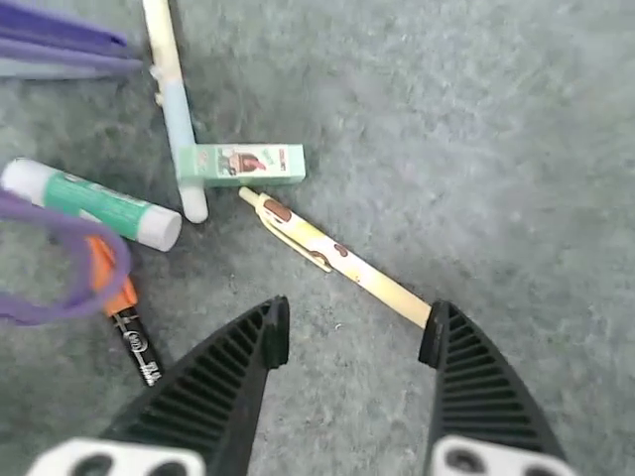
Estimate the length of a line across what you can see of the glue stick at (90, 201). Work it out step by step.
Physical size ≈ 1.7 cm
Edge pixels: (85, 217), (97, 184)
Size in pixels = √((97 − 85)² + (217 − 184)²) = 35 px
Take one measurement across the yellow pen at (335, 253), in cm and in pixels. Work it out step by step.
Physical size ≈ 1.6 cm
Edge pixels: (324, 270), (341, 245)
Size in pixels = √((341 − 324)² + (270 − 245)²) = 30 px
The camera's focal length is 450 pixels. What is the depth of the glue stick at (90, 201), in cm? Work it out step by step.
Depth = focal length × physical size / size in pixels = 450 × 1.7 / 35 = 21.9 cm
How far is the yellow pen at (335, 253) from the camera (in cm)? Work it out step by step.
Depth = focal length × physical size / size in pixels = 450 × 1.6 / 30 = 24.0 cm
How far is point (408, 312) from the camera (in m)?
0.219
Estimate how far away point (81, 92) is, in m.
0.242
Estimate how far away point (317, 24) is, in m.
0.251
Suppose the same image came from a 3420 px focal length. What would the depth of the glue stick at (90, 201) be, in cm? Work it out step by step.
Depth = focal length × physical size / size in pixels = 3420 × 1.7 / 35 = 166.1 cm
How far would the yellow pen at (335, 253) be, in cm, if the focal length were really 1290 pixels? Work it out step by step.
Depth = focal length × physical size / size in pixels = 1290 × 1.6 / 30 = 68.8 cm
